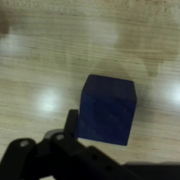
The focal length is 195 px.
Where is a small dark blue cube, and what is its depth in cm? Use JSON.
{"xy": [107, 117], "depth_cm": 17.5}
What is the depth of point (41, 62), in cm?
21.7
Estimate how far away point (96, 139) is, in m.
0.186
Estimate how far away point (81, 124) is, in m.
0.181
